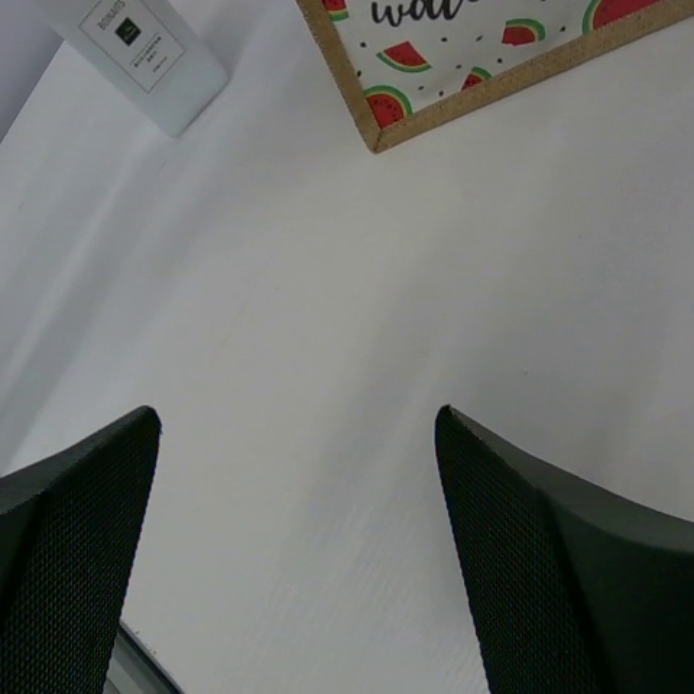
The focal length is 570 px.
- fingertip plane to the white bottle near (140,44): 37 centimeters.
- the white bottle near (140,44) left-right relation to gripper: Left.
